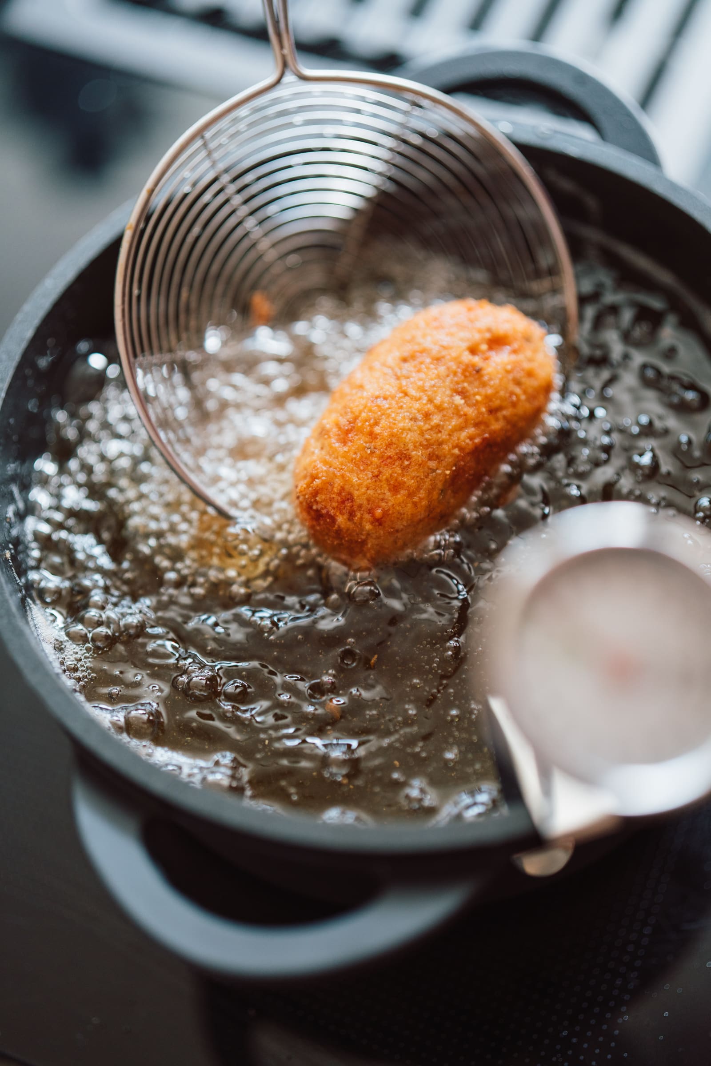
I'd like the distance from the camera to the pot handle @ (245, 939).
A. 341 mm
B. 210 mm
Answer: A.
